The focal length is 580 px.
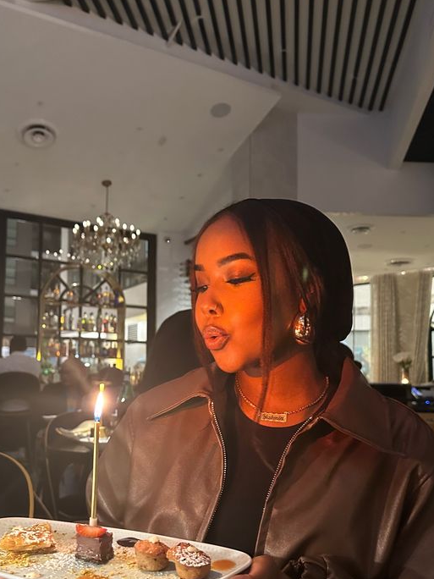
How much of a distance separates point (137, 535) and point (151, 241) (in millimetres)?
10048

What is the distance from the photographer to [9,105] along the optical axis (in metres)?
6.30

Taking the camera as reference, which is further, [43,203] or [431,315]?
[431,315]

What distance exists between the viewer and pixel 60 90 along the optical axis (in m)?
6.14

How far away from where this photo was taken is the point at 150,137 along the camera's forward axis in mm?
7093

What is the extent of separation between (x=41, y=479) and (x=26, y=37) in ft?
12.9

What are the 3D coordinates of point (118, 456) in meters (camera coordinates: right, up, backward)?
(-0.15, -0.26, -0.89)

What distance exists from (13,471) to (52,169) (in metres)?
7.02

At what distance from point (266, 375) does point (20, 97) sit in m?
6.17

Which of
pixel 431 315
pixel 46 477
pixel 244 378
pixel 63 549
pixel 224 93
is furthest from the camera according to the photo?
pixel 431 315

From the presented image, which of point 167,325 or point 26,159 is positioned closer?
point 167,325

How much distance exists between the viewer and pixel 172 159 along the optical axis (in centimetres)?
761

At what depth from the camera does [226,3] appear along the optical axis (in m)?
5.47

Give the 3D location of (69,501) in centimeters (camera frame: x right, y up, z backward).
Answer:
(-63, -91, -242)

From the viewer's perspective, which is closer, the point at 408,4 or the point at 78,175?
the point at 408,4

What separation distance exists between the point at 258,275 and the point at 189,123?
6390 millimetres

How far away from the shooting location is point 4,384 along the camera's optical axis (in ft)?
16.2

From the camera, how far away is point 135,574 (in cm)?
64

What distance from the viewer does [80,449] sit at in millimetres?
2698

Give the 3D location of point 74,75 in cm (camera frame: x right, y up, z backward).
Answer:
(-142, 210, -596)

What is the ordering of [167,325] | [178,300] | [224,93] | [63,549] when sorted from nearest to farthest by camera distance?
[63,549] → [167,325] → [224,93] → [178,300]

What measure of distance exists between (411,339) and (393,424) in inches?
504

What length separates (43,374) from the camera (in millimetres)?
8279
